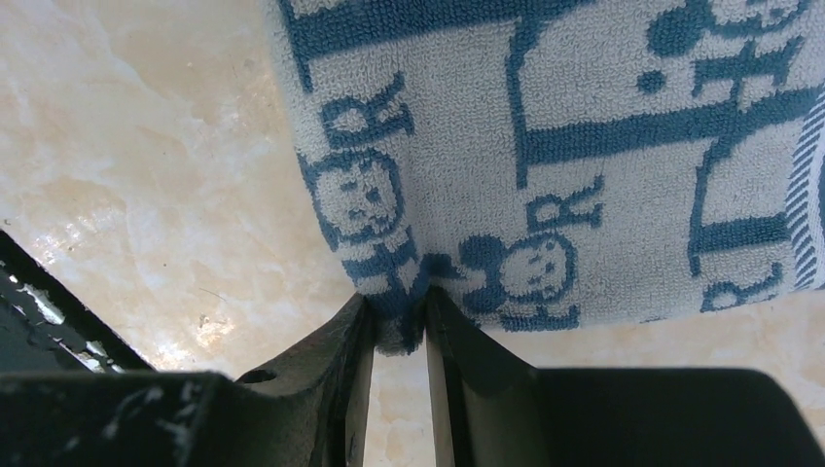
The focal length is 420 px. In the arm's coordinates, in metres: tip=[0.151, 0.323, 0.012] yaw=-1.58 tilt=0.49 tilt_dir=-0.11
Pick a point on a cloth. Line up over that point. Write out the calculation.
Cloth: pixel (559, 150)
Going straight down, the gripper lands at: (401, 294)
Gap right in the picture ≈ 0.044 m
Gap up in the picture ≈ 0.053 m
Picture right, in the arm's axes = (cos(yaw), sin(yaw)) = (cos(-1.58), sin(-1.58)) = (-0.009, -1.000)
Picture up, in the arm's axes = (-sin(yaw), cos(yaw)) = (1.000, -0.009)
Move = gap right · picture right + gap up · picture up = 0.044 · (-0.009, -1.000) + 0.053 · (1.000, -0.009) = (0.053, -0.044) m
Target = tip + move = (0.151, 0.323) + (0.053, -0.044) = (0.204, 0.279) m
Distance to move = √(0.053² + (-0.044)²) = 0.069 m
Lined up already (within 0.02 m)? 0.069 ≥ 0.02, so no
